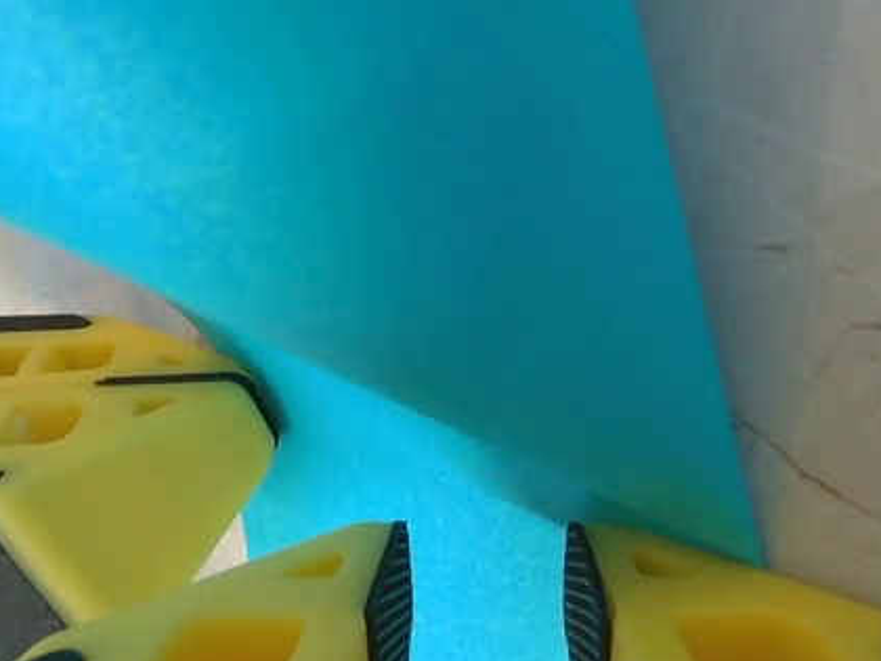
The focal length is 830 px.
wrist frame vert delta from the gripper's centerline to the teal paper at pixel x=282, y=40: up: 0.057 m
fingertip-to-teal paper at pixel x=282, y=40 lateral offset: left: 0.018 m
